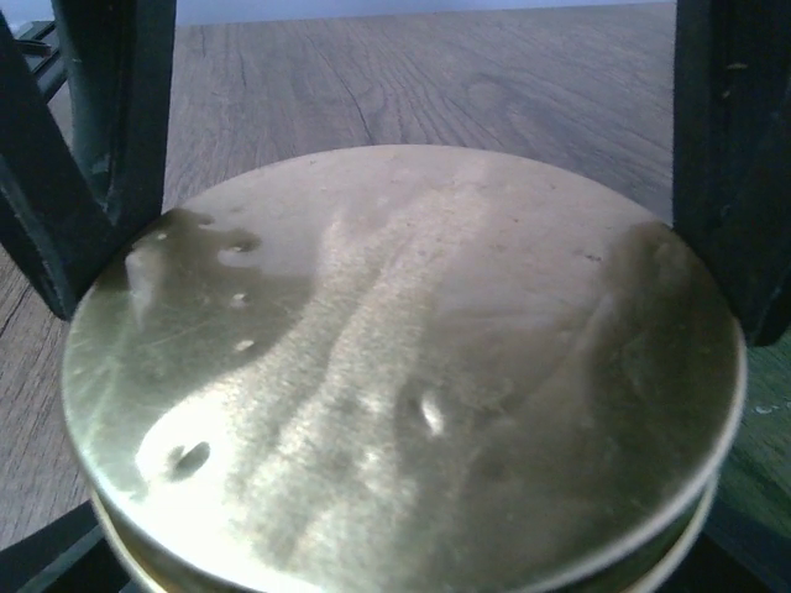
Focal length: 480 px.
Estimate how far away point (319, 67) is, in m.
0.35
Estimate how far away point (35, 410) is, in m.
0.12
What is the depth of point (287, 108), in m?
0.29
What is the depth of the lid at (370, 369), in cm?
5.2
